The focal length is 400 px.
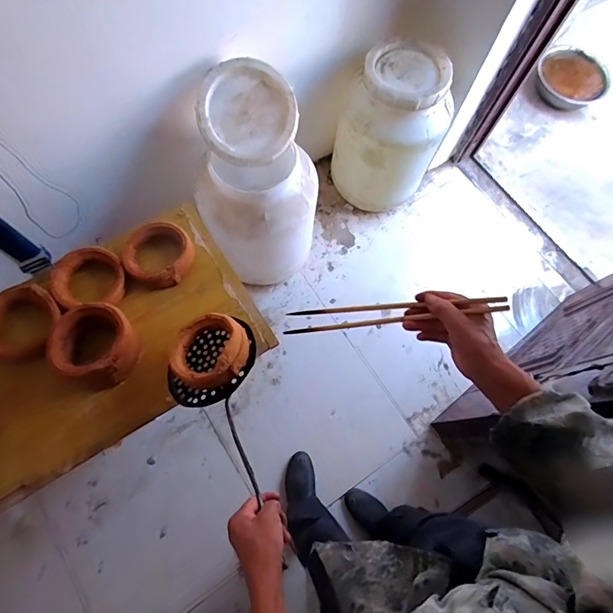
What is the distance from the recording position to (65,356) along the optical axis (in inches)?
35.20

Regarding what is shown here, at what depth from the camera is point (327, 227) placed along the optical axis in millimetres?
1730

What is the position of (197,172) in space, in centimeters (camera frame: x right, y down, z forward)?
(-44.9, -55.0, 163.2)

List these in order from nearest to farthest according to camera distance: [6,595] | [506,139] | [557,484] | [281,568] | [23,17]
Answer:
[557,484], [281,568], [23,17], [6,595], [506,139]

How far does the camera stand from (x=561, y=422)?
430 millimetres

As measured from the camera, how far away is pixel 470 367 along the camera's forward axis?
0.509m

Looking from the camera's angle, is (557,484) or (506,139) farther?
(506,139)

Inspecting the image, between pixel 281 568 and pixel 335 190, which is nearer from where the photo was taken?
pixel 281 568

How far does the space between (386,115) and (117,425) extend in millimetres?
1238

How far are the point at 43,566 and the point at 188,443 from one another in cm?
66.7

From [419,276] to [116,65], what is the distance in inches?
54.54

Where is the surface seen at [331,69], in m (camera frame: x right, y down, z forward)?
(0.085, -0.809, 1.356)

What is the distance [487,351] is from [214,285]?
760mm

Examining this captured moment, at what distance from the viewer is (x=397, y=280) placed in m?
1.694

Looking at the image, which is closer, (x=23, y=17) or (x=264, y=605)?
(x=264, y=605)

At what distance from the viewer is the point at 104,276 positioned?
100.8 centimetres

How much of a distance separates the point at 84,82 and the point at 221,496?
5.123 ft

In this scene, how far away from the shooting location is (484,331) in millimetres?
499

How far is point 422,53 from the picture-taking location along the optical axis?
4.184ft

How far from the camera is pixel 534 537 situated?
1.814 feet

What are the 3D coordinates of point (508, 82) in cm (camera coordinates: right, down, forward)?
(71.2, -78.9, 140.2)

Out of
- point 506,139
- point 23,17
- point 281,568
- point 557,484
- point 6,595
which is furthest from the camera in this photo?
point 506,139

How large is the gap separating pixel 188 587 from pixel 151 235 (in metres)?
1.191
